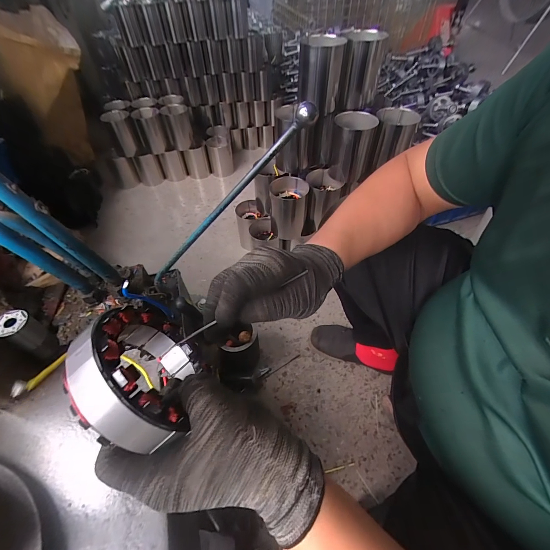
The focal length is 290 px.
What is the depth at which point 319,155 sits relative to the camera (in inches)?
37.81

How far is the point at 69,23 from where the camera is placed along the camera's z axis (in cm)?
142.1

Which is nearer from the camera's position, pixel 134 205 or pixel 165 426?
pixel 165 426

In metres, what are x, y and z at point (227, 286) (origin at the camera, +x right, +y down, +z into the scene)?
(-0.043, 0.010, 0.255)

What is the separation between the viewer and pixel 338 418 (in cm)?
74.3

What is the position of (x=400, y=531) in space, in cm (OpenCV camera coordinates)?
(15.0, 30.5, 34.0)

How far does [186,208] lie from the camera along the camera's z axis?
52.91 inches

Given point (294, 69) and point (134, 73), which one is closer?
point (134, 73)

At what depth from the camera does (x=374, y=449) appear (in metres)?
0.699

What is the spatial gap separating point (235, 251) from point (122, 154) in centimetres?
71.3

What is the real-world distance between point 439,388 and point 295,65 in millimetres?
1649

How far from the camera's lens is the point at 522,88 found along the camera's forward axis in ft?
0.881

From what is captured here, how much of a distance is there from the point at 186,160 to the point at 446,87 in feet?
4.025

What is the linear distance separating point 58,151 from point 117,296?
1.088 meters

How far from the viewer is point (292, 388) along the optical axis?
2.615 ft

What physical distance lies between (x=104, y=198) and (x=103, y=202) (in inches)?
1.12

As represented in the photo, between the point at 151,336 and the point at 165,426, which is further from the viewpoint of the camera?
the point at 151,336

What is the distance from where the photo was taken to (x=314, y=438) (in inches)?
28.38

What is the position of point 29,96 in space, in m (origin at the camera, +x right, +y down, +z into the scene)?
(-0.995, -0.726, 1.160)

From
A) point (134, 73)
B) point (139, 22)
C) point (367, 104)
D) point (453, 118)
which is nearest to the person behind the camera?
point (367, 104)

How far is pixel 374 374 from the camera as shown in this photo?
0.814 meters

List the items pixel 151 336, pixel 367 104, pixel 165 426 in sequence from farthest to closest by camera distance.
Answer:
pixel 367 104, pixel 151 336, pixel 165 426

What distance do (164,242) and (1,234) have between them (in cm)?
79.3
